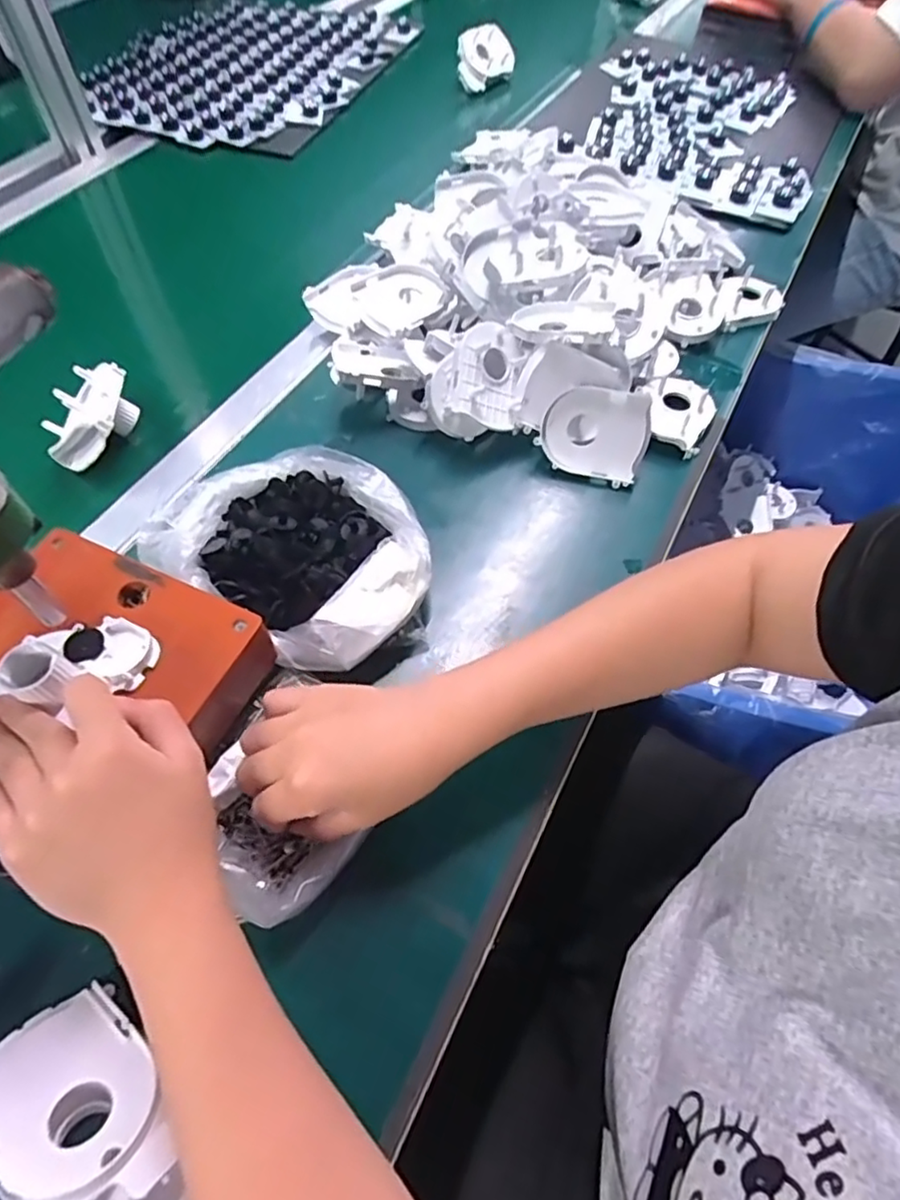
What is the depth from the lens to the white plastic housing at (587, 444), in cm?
49.7
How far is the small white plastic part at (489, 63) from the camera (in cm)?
87.3
